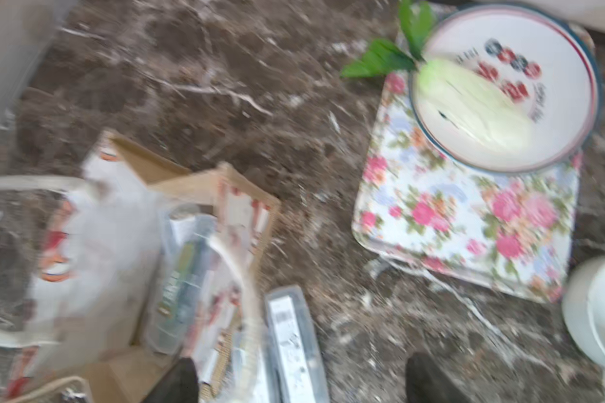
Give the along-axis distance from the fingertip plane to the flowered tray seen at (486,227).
0.240 m more.

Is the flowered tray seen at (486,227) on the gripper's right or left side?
My answer: right.

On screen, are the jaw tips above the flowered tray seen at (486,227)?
No.

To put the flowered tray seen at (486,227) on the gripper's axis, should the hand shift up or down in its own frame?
The gripper should go down.

